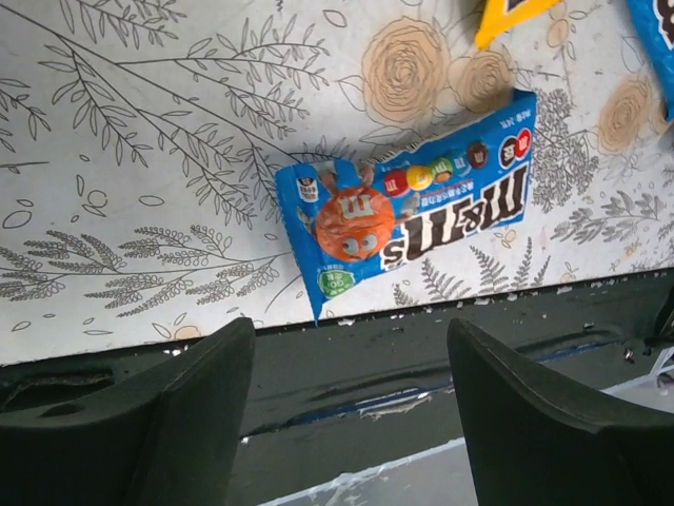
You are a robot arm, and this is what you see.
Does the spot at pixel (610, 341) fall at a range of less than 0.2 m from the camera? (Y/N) N
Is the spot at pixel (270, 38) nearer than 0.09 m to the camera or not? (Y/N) N
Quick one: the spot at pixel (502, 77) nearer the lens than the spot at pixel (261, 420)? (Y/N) Y
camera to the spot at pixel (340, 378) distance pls I'd say 0.242 m.
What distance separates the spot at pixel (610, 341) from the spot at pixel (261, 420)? Best guess: 0.291 m.
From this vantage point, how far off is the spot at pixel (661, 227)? 0.313 m or so.
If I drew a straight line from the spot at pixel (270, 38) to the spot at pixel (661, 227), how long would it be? The distance is about 0.307 m.
